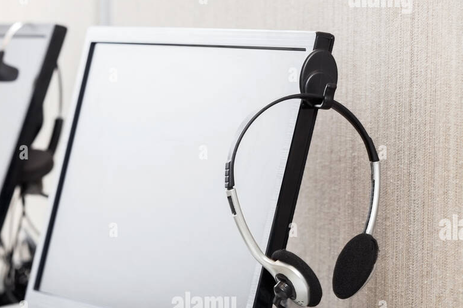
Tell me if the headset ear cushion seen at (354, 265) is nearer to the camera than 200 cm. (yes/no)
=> Yes
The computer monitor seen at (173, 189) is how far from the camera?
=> 141.4 cm
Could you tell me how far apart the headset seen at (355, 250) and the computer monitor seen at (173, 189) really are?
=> 23.2 cm
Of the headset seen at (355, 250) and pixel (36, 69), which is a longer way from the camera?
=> Pixel (36, 69)
